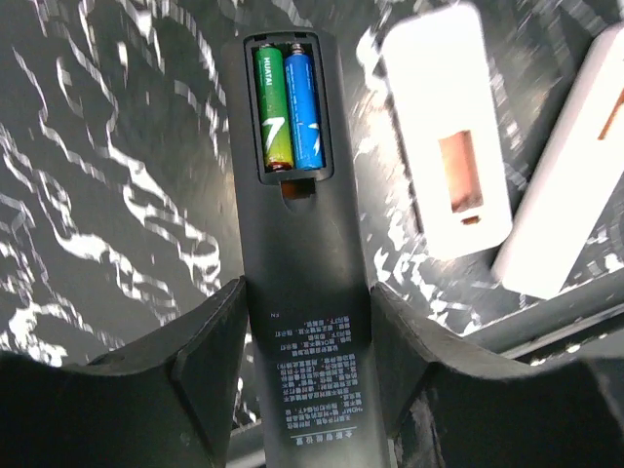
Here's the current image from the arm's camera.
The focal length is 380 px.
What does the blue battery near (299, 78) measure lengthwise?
~4.7 cm
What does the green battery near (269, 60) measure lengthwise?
~4.6 cm
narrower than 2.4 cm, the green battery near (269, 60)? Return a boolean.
true
